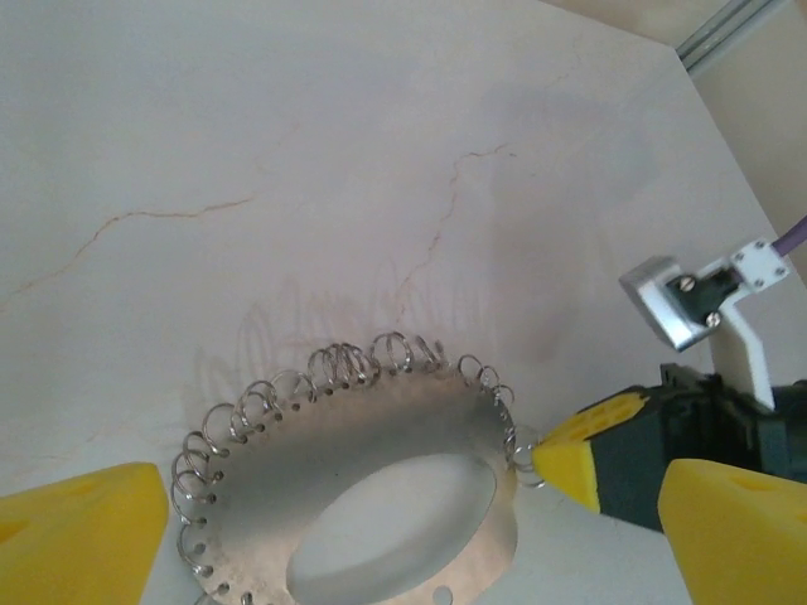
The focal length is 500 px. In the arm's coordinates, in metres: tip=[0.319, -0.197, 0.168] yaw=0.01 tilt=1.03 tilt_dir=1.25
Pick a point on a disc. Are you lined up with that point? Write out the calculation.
Disc: at (378, 435)
Going straight down, the gripper lands at: (244, 533)
Offset right in the picture ≈ 0.062 m
Offset up in the picture ≈ 0.048 m
Picture right, in the arm's axes = (cos(yaw), sin(yaw)) = (cos(0.01), sin(0.01)) = (1.000, 0.010)
Picture up, in the arm's axes = (-sin(yaw), cos(yaw)) = (-0.010, 1.000)
Move = offset right × picture right + offset up × picture up = 0.062 × (1.000, 0.010) + 0.048 × (-0.010, 1.000) = (0.062, 0.049) m
New position = tip + move = (0.319, -0.197) + (0.062, 0.049) = (0.381, -0.148) m
Length of the move = √(0.062² + 0.049²) = 0.079 m
Lined up (within 0.02 m)? 0.079 ≥ 0.02, so no
